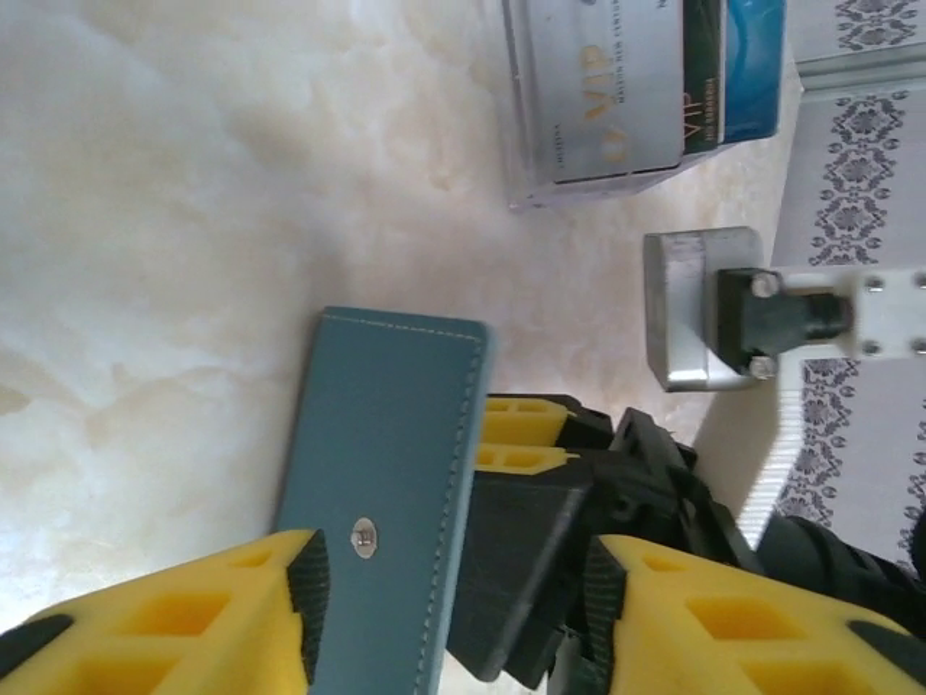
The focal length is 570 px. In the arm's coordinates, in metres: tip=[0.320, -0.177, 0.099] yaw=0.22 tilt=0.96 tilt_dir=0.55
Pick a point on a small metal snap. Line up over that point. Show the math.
Small metal snap: pixel (365, 539)
Spot straight below the gripper: (188, 449)
Gap right in the image ≈ 0.020 m
Gap up in the image ≈ -0.019 m
Image right, in the arm's axes = (cos(yaw), sin(yaw)) = (cos(0.22), sin(0.22)) = (0.976, 0.218)
Image up, in the arm's axes = (-sin(yaw), cos(yaw)) = (-0.218, 0.976)
Move = gap right × image right + gap up × image up = 0.020 × (0.976, 0.218) + (-0.019) × (-0.218, 0.976) = (0.024, -0.014) m
Goal = tip + move = (0.320, -0.177) + (0.024, -0.014) = (0.344, -0.191) m
Distance to move = √(0.024² + (-0.014)²) = 0.028 m
Lined up to begin with (within 0.02 m)? 0.028 ≥ 0.02, so no
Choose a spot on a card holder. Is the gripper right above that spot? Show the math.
Card holder: pixel (384, 464)
Spot straight below the gripper: (188, 449)
Gap right in the image ≈ 0.025 m
Gap up in the image ≈ -0.001 m
Image right, in the arm's axes = (cos(yaw), sin(yaw)) = (cos(0.22), sin(0.22)) = (0.976, 0.218)
Image up, in the arm's axes = (-sin(yaw), cos(yaw)) = (-0.218, 0.976)
Move = gap right × image right + gap up × image up = 0.025 × (0.976, 0.218) + (-0.001) × (-0.218, 0.976) = (0.025, 0.004) m
Goal = tip + move = (0.320, -0.177) + (0.025, 0.004) = (0.345, -0.173) m
Distance to move = √(0.025² + 0.004²) = 0.025 m
Lined up (within 0.02 m)? 0.025 ≥ 0.02, so no
